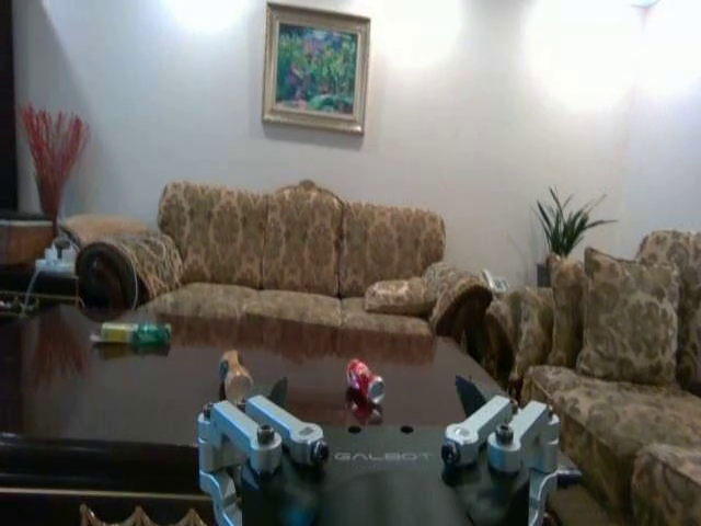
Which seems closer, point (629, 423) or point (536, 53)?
point (629, 423)

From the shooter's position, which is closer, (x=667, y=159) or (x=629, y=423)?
(x=629, y=423)

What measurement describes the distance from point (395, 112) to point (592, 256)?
1.717m

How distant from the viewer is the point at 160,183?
2768mm

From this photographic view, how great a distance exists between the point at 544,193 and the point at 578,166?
0.337 metres

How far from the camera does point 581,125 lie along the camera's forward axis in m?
2.929

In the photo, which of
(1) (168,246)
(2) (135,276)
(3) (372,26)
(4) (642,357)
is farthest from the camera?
(3) (372,26)

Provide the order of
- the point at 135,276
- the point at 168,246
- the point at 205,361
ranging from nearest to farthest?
1. the point at 205,361
2. the point at 135,276
3. the point at 168,246

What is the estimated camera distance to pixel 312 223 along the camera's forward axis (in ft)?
8.423

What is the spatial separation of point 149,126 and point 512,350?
9.193ft

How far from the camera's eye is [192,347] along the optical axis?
120.1 cm

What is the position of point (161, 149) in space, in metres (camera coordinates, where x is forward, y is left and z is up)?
(2.751, 1.501, 0.698)

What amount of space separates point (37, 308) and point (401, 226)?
2237mm

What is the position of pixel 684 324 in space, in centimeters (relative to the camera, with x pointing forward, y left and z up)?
(150.0, -140.6, -17.9)

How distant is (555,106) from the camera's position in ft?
9.528

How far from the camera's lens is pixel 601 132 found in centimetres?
294.5

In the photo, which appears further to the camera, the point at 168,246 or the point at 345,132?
the point at 345,132

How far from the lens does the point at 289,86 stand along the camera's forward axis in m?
2.776

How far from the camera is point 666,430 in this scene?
1.151 m

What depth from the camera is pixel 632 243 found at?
9.444 ft

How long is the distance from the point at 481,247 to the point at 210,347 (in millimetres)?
2352

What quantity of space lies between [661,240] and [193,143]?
3.014 meters

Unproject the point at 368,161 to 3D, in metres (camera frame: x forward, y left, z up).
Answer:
(2.855, -0.118, 0.648)
